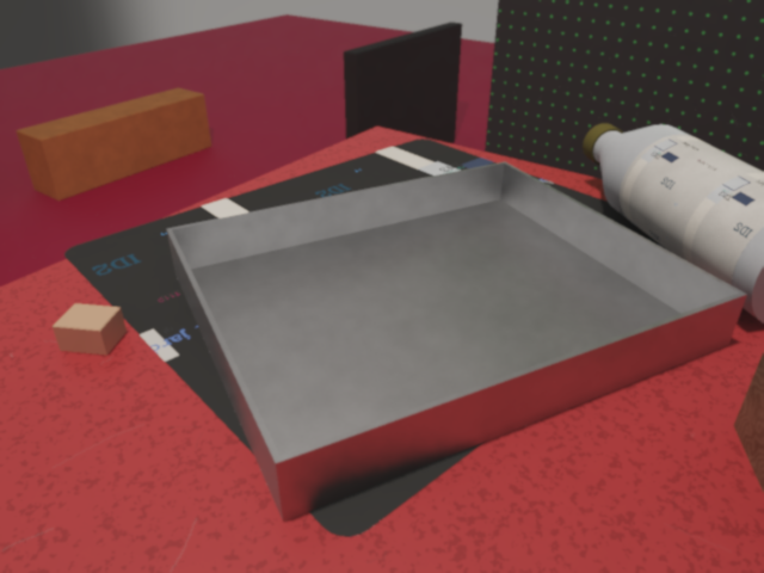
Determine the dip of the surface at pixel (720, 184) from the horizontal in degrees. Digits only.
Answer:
33
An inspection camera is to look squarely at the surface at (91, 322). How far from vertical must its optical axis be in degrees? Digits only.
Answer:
1
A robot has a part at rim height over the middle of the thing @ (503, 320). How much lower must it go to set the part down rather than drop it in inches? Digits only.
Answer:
1.1
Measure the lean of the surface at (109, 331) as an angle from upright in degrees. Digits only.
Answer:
1
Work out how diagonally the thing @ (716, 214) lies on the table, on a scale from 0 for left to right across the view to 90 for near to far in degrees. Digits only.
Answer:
76
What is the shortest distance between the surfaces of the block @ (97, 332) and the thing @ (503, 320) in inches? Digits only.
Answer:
1.4
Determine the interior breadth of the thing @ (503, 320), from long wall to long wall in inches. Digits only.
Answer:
7.8
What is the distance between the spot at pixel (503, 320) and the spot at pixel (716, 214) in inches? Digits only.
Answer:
5.2
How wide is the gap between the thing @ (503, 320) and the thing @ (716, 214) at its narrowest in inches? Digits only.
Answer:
0.4
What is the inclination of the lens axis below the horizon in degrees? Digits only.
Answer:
32
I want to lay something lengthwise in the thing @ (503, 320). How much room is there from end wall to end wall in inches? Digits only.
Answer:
9.5
